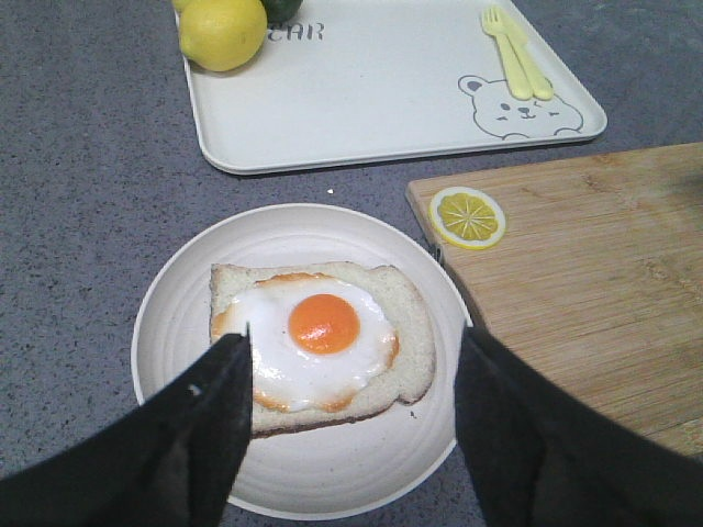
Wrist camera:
Q1. What is the distance between the camera and the tray @ (x=359, y=81)?
a) 347 millimeters b) 506 millimeters
A1. b) 506 millimeters

Q2. Pick the farther one: the bread or the lemon @ (x=467, y=216).
a) the bread b) the lemon
A2. b) the lemon

Q3. Compared to 25 millimeters, is the lemon @ (x=467, y=216) wider?
a) Yes b) No
A3. a) Yes

